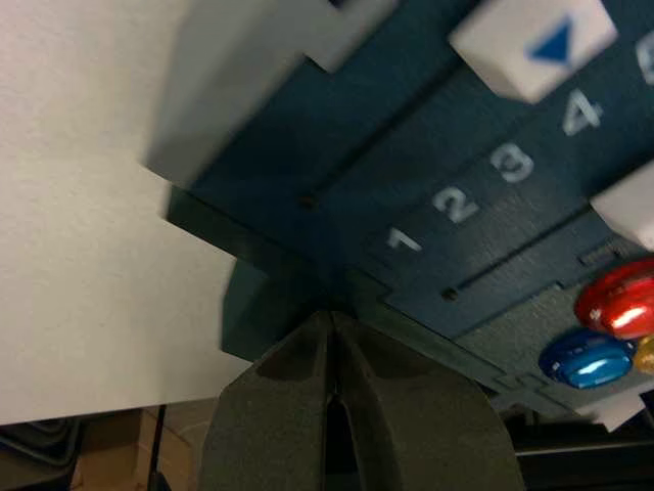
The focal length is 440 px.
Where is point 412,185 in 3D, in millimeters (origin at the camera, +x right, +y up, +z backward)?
(19, 13, -99)

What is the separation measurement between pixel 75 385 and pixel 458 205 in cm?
31.3

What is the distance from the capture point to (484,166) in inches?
3.86

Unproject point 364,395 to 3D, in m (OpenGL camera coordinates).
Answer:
(0.008, -0.032, -0.096)

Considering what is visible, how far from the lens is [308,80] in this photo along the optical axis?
0.261ft

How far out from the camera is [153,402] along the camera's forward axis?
33.9 cm

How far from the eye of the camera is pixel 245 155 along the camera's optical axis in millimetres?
89

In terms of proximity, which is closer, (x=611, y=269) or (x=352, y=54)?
(x=352, y=54)

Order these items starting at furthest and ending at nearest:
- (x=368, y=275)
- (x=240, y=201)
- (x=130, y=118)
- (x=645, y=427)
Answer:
(x=645, y=427) > (x=130, y=118) > (x=368, y=275) > (x=240, y=201)

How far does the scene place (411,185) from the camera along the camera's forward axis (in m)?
0.099

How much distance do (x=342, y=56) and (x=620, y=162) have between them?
69 mm

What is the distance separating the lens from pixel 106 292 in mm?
240

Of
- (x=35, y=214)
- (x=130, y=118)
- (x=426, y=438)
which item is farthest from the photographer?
(x=35, y=214)

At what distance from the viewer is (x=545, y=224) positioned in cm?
11.4

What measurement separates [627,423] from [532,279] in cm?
50.2

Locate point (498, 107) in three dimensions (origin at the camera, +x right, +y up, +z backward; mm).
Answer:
(33, 27, -88)

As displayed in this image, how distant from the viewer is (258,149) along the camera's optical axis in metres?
0.088

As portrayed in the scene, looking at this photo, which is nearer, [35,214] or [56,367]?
[35,214]

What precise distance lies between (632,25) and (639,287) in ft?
0.263

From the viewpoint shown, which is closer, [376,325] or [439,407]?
[439,407]

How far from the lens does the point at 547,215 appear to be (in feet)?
0.365

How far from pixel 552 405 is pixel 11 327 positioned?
292mm

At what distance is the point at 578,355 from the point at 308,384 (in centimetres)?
11.3
